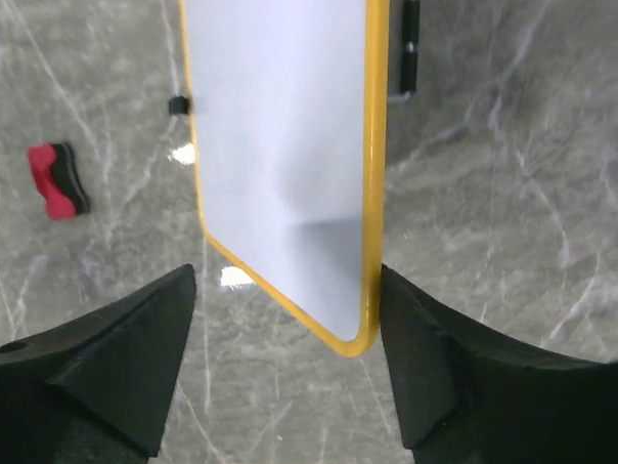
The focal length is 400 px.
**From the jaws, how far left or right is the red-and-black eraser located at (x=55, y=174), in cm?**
22.2 cm to the left

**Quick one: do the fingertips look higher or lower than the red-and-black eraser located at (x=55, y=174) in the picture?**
Lower

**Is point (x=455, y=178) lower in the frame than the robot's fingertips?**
No

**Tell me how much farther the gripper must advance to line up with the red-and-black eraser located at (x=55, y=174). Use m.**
About 0.190 m

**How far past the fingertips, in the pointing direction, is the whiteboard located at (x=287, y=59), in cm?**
About 8.3 cm

